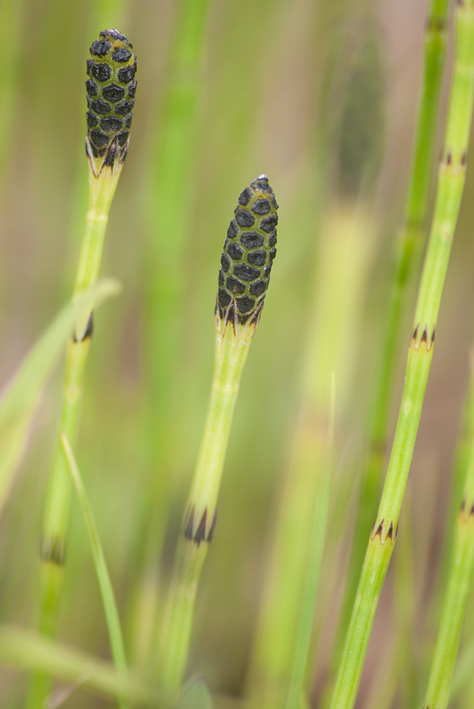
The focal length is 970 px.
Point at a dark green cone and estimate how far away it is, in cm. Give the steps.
Position in the image: (249, 253)
Edges: (237, 321), (263, 175)
Apparent size = √((263 - 237)² + (321 - 175)²) = 148 px
Actual size ≈ 1.9 cm
Depth = focal length × actual size / apparent size = 970 × 1.9 / 148 = 12.5 cm
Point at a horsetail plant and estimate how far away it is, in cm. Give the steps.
Position in the image: (223, 398)
Edges: (166, 692), (262, 174)
Apparent size = √((262 - 166)² + (692 - 174)²) = 527 px
Actual size ≈ 7.3 cm
Depth = focal length × actual size / apparent size = 970 × 7.3 / 527 = 13.4 cm
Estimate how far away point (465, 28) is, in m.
0.132
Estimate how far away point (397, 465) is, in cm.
12.9
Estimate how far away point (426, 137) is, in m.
0.148
